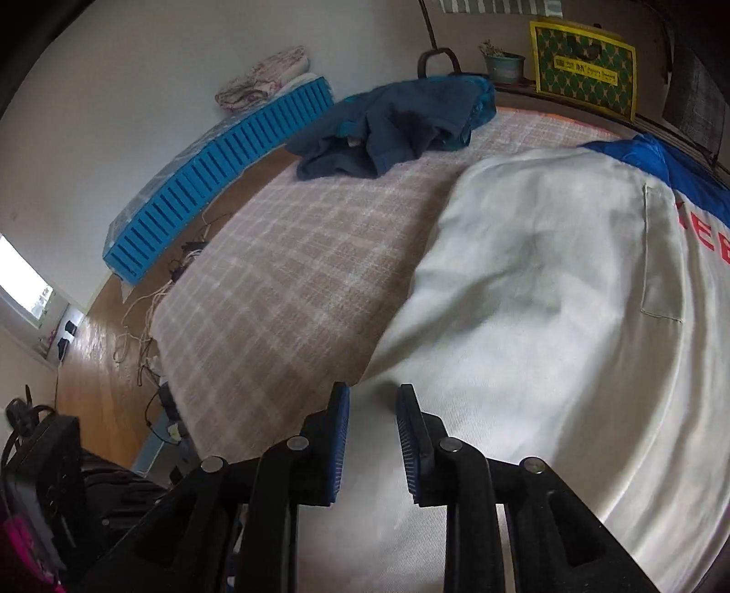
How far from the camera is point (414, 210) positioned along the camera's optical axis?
241mm

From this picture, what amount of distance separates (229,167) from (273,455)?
5.711ft

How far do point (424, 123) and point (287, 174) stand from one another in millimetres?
275

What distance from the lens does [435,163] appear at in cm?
27.4

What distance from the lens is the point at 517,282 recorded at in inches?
6.01

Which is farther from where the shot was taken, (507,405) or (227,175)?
(227,175)

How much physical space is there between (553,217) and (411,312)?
0.134 meters

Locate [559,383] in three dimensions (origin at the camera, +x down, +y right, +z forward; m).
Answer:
(0.036, 0.103, 0.122)

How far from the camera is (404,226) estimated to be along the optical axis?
0.771ft

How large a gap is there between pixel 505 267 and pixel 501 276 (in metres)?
0.010

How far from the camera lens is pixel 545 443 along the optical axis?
11.3 cm

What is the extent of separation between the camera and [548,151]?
0.215 m

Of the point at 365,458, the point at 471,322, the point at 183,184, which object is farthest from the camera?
the point at 183,184

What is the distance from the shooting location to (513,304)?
0.469 ft

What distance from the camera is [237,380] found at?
213 millimetres

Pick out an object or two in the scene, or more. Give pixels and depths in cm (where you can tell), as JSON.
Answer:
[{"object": "potted plant", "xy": [502, 64]}, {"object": "white garment", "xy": [525, 297], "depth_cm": 14.4}, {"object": "blue slatted crate", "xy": [219, 174], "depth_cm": 130.6}, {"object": "yellow-green box", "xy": [584, 69]}]

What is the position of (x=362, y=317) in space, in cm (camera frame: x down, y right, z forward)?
(0.0, -0.3, 19.9)

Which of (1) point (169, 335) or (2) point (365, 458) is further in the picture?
(1) point (169, 335)
